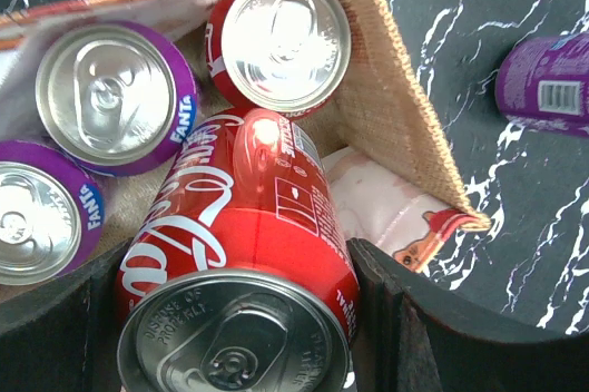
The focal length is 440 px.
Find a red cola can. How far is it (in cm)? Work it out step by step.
Pixel: (276, 39)
Edge pixels: (206, 27), (348, 55)
Size in pixels = sqrt((348 - 206)^2 + (55 - 27)^2) = 145 px
Actual size ≈ 5.9 cm
Distance = focal length * actual size / size in pixels = 440 * 5.9 / 145 = 17.9 cm
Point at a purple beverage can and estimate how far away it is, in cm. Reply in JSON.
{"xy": [21, 214], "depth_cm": 17.7}
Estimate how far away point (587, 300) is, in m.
0.395
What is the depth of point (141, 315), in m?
0.098
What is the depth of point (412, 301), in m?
0.090
